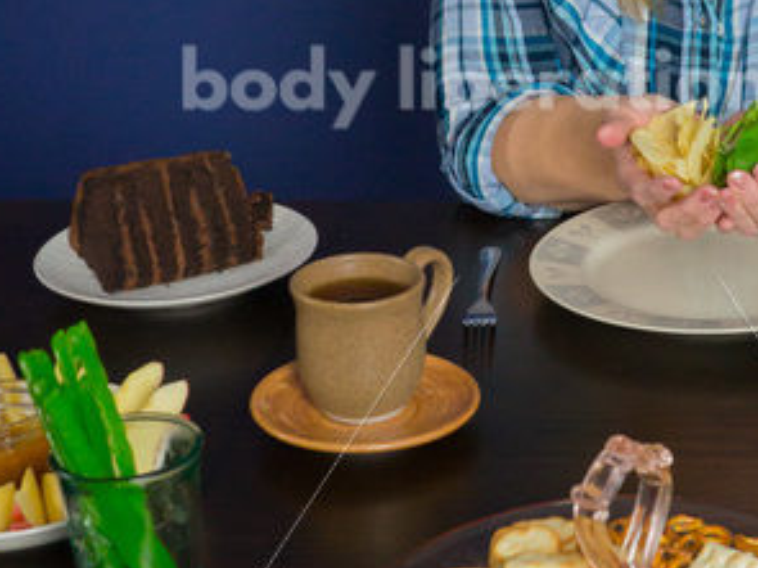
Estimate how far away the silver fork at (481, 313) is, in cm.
147.7
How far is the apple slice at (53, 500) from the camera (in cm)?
114.6
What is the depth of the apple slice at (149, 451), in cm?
108.4
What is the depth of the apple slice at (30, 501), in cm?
114.5
